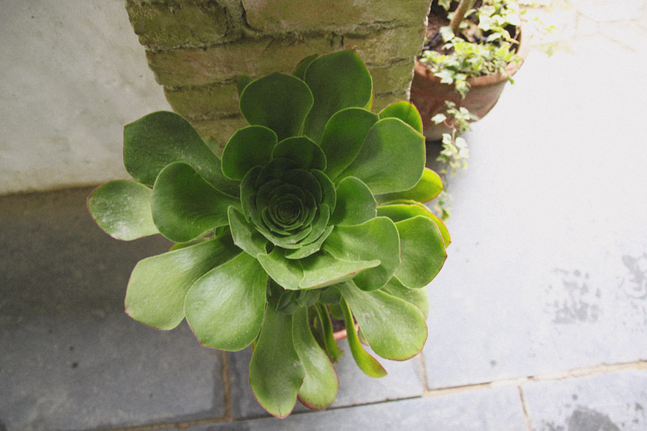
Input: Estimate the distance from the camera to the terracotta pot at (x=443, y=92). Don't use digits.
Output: One hundred sixteen centimetres.
